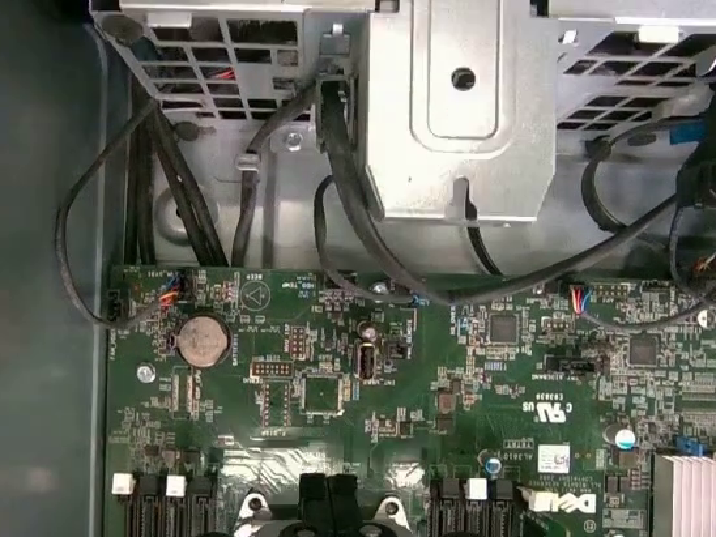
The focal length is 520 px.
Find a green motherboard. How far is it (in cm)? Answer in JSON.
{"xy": [406, 409], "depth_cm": 21.2}
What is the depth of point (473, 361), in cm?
21.2
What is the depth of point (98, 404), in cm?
20.8
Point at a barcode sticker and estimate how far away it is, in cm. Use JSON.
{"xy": [553, 456], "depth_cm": 21.1}
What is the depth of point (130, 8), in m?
0.134
